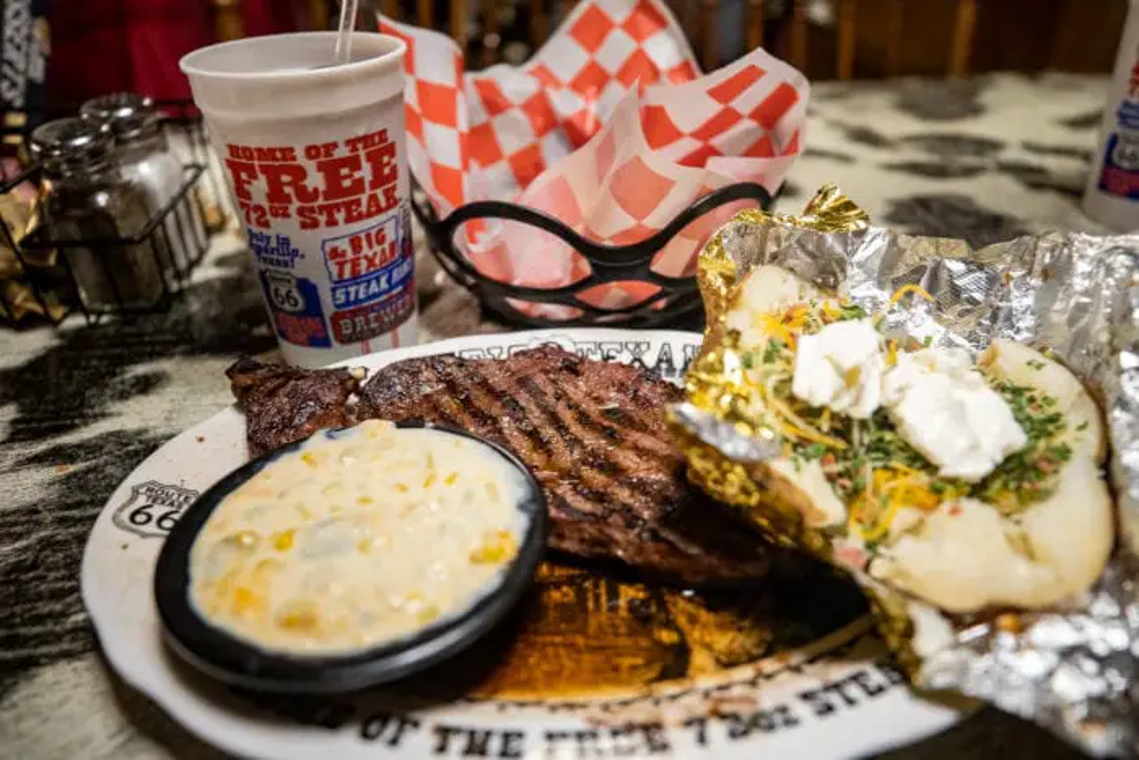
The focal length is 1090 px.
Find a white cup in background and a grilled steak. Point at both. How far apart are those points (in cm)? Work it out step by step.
White cup in background: pixel (318, 183), depth: about 47.7 cm
Grilled steak: pixel (583, 454), depth: about 44.1 cm
Offset in the image plane: about 16.4 cm
Depth offset = 47.7 - 44.1 = 3.6 cm
Distance = sqrt(offset in the image plane^2 + depth offset^2) = sqrt(16.4^2 + 3.6^2) = 16.8 cm
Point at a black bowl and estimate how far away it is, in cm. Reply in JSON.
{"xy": [331, 668], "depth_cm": 33.4}
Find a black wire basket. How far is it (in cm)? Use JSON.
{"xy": [597, 257], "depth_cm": 51.2}
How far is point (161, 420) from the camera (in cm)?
51.8
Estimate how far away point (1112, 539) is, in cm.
36.2
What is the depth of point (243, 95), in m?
0.45
